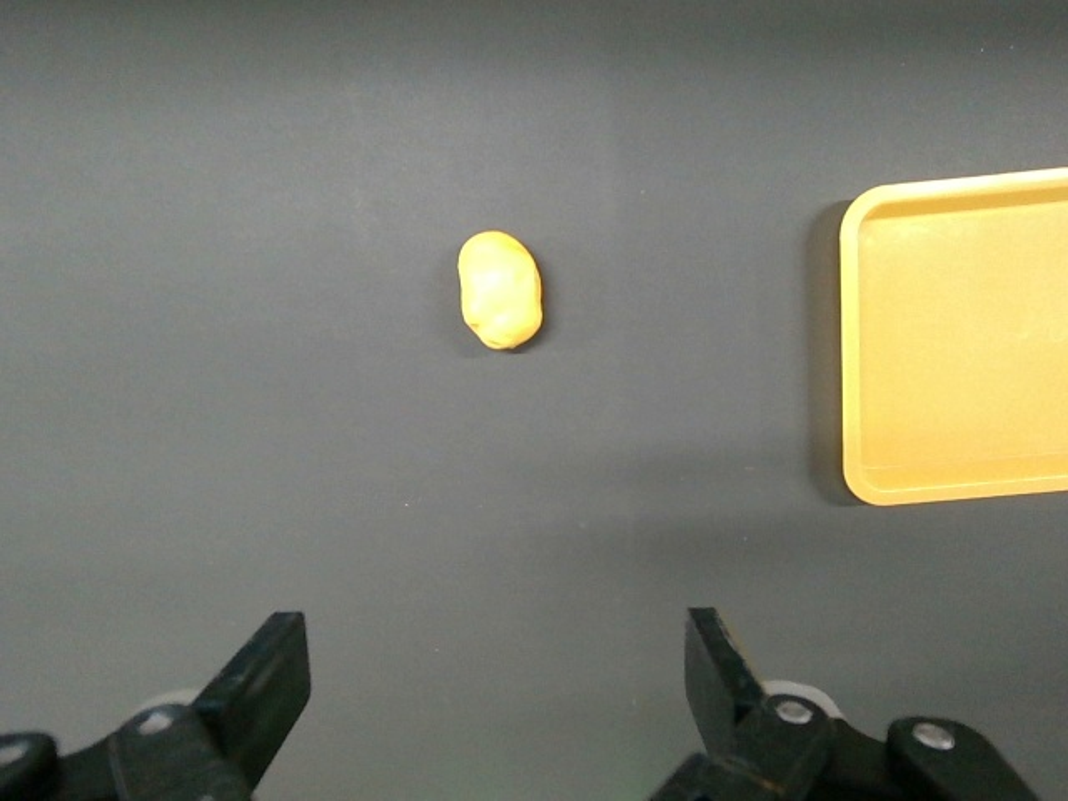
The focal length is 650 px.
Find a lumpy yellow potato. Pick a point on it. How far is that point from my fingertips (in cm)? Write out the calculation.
Where the fingertips would meet: at (498, 652), depth: about 16.4 cm
Lumpy yellow potato: at (498, 271), depth: about 49.9 cm
Ahead = object depth - fingertip depth = 49.9 - 16.4 = 33.5 cm
Right of the fingertips: about -2.1 cm
Down from the fingertips: about -16.7 cm
Distance = sqrt(ahead^2 + right^2 + down^2) = sqrt(33.5^2 + (-2.1)^2 + (-16.7)^2) = 37.5 cm
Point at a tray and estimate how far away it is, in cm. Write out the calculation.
Position in the image: (955, 266)
Opposite edges: (954, 179), (954, 498)
Size in pixels = 498 - 179 = 319 px
True size: about 26.4 cm
Depth = focal length * true size / size in pixels = 650 * 26.4 / 319 = 53.8 cm
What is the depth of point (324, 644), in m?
0.605
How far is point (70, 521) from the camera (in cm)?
59.0
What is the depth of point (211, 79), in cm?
52.7
